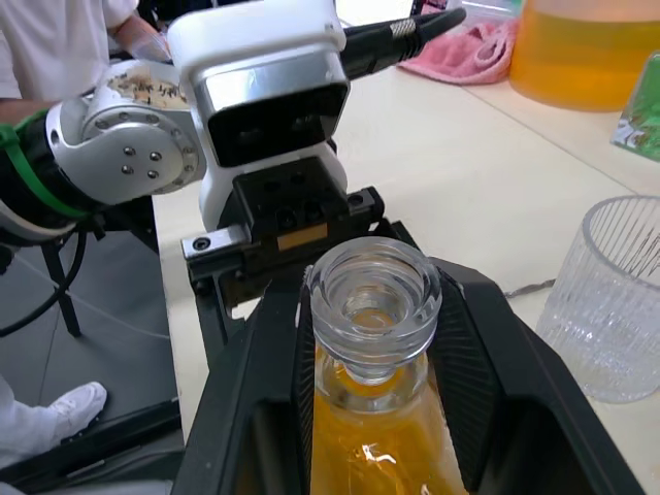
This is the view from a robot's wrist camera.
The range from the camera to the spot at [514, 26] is 49.3cm.
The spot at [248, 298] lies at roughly 14.4cm from the camera.
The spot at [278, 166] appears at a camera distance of 13.8cm.
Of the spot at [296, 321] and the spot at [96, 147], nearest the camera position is the spot at [296, 321].
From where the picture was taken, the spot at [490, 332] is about 6.5cm away.
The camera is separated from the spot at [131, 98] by 18.1cm.
